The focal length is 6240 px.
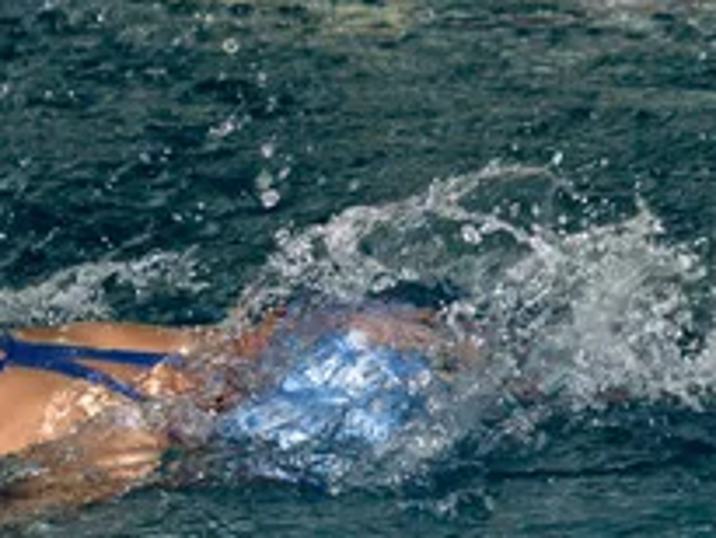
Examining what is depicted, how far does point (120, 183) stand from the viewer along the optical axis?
37.6 feet

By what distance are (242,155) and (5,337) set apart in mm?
2155

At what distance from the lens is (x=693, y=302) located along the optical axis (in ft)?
34.1

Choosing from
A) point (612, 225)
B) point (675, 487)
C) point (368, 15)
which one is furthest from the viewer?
point (368, 15)

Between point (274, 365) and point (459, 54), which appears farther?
point (459, 54)

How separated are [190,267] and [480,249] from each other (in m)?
0.54

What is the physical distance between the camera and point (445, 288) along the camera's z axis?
10735mm

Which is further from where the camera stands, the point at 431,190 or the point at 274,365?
the point at 431,190

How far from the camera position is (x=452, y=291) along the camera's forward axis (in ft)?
35.1

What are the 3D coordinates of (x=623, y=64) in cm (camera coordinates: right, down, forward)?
(53, -41, 1256)

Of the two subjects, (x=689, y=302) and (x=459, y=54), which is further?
(x=459, y=54)

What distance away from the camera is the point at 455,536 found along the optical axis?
9.14 m

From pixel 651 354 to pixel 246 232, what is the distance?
1.36 m

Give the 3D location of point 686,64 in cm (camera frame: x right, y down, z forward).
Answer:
(66, -41, 1256)

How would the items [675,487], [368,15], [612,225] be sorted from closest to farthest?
[675,487] < [612,225] < [368,15]

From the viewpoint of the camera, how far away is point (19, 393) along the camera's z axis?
936 cm

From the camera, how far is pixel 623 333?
1005 centimetres

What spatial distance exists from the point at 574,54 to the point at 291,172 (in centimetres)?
127

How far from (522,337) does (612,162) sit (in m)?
1.69

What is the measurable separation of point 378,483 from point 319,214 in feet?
6.24

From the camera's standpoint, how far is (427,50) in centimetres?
1276

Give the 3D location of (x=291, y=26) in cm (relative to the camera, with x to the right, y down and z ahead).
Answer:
(-14, -51, 1301)

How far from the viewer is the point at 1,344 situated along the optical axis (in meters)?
9.58
